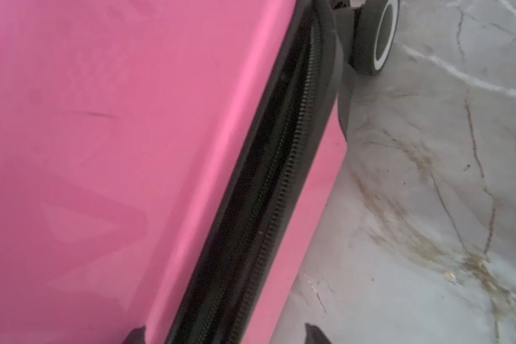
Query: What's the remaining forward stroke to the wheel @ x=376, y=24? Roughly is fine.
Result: 0.14 m
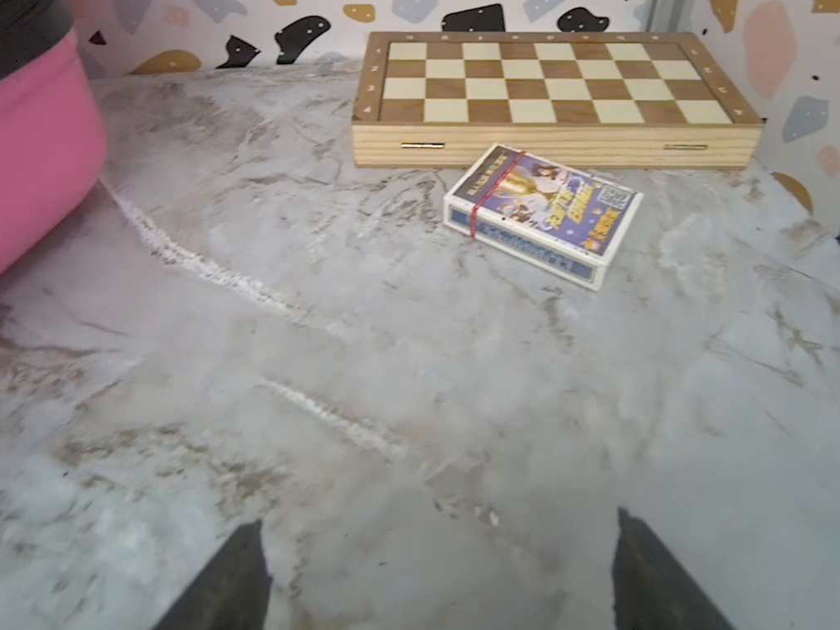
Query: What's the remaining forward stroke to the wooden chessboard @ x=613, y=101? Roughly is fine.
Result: 0.27 m
